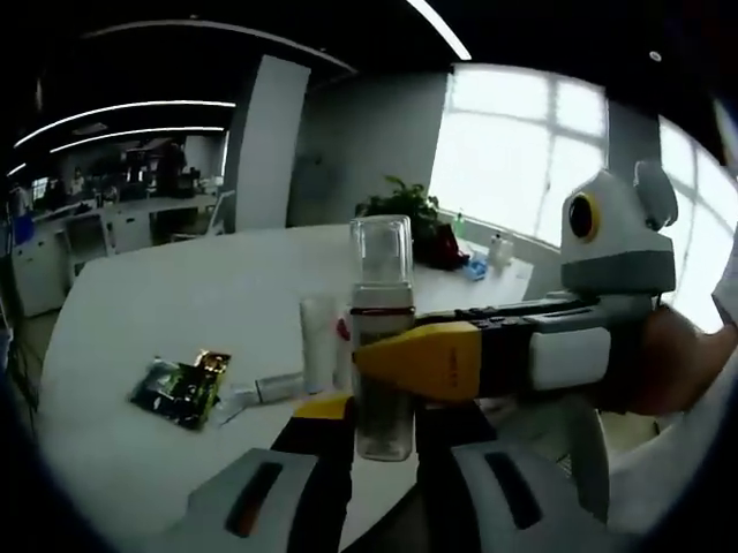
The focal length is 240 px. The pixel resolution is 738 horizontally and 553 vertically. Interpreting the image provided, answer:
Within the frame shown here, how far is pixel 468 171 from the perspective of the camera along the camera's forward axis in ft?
7.150

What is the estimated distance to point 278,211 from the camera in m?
2.922

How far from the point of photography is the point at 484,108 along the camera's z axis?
1.872 m

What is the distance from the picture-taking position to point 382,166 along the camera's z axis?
270.2 cm

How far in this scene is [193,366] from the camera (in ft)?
1.024

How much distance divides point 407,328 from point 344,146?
336.9cm

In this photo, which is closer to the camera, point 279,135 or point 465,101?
point 465,101

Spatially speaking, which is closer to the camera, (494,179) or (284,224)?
(494,179)

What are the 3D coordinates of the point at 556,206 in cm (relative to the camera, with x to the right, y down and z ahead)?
(168.1, -64.1, 172.4)

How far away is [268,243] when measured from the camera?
995 mm

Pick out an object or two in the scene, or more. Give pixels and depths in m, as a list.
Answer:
- green packet [179, 385]: 0.267 m

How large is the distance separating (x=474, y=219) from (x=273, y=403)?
239.4 cm

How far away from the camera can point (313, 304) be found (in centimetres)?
25.8

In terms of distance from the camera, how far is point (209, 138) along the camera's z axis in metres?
3.245

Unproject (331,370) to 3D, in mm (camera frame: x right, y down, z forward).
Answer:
(-60, 132, 321)

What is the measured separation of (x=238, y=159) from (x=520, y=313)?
301.9 centimetres

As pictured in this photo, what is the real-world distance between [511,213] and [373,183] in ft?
5.381

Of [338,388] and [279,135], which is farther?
[279,135]
